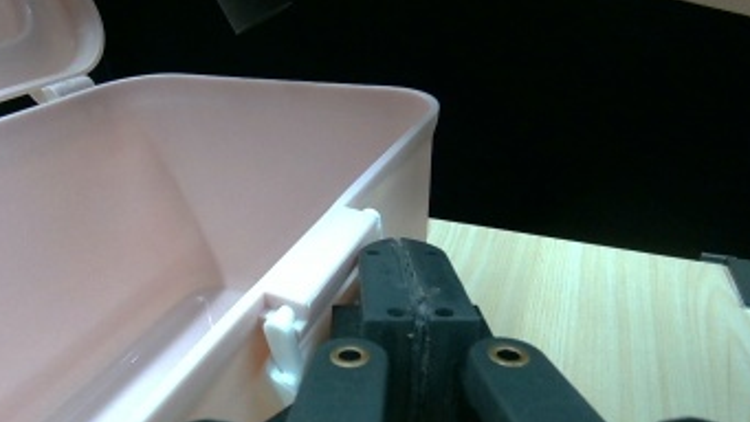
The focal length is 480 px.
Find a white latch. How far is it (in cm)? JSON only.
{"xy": [311, 278], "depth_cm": 8.1}
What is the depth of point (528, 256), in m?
0.306
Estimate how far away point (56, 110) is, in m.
0.203
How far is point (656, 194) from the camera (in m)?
0.616
